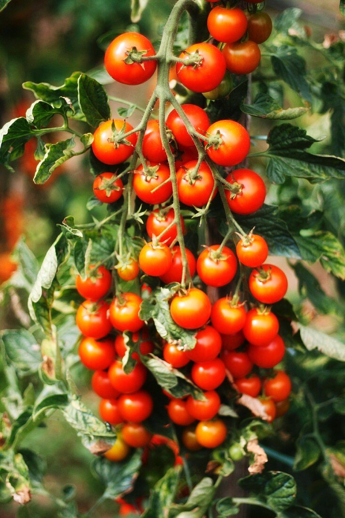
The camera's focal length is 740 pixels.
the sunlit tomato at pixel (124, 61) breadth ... 2.9 centimeters.
